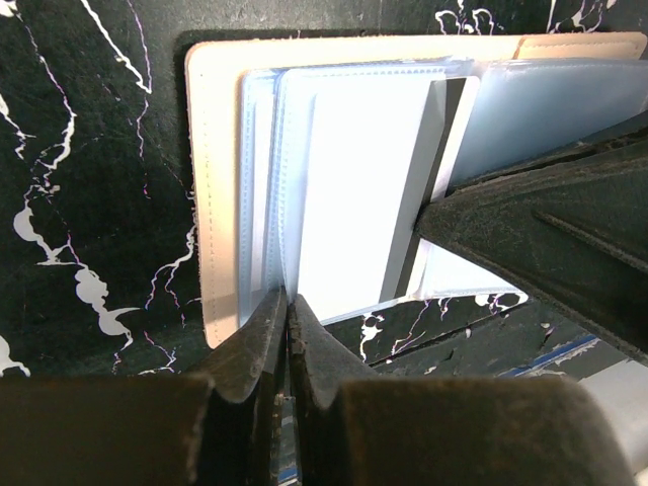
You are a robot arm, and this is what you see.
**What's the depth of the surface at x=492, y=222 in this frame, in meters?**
Estimated at 0.142m.

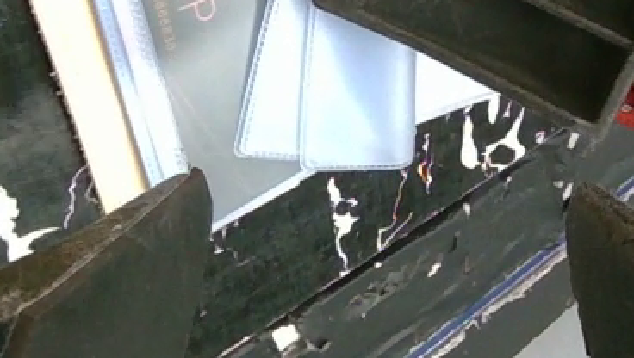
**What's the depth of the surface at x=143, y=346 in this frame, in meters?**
Estimated at 0.114m.

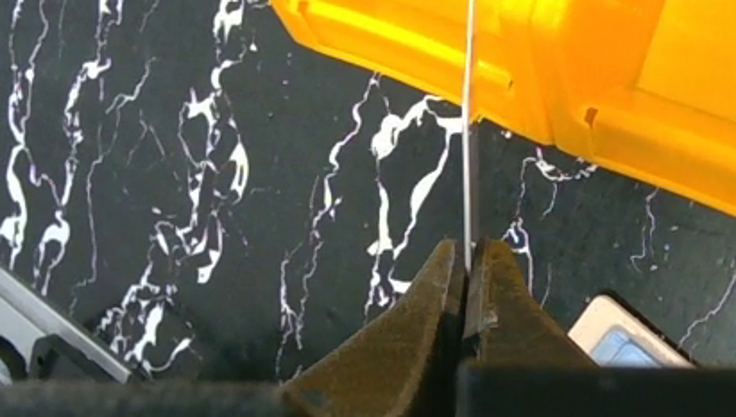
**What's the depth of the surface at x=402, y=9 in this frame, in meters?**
Estimated at 0.299m.

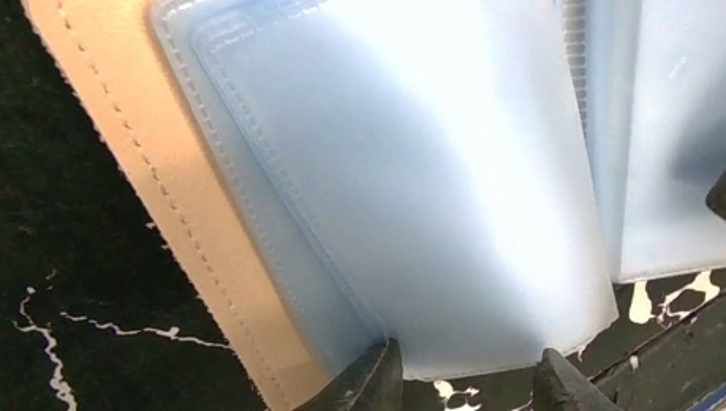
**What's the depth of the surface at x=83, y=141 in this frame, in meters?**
Estimated at 0.104m.

